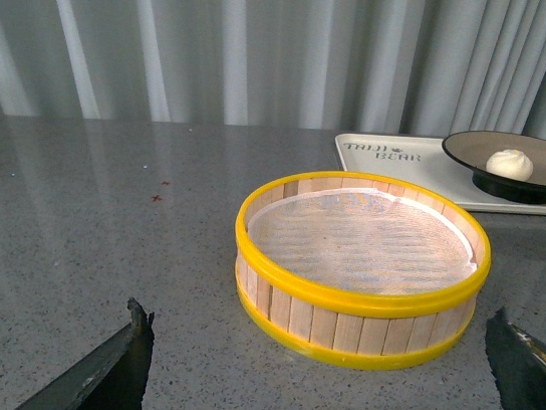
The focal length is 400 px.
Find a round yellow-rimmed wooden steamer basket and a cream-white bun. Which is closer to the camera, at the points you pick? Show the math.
Round yellow-rimmed wooden steamer basket: pixel (334, 326), depth ≈ 28.0 cm
Cream-white bun: pixel (508, 163), depth ≈ 54.5 cm
Compare the depths: 28.0 < 54.5
Closer to the camera: round yellow-rimmed wooden steamer basket
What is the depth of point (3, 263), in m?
0.385
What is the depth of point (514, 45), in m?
0.692
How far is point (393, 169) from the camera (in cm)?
64.3
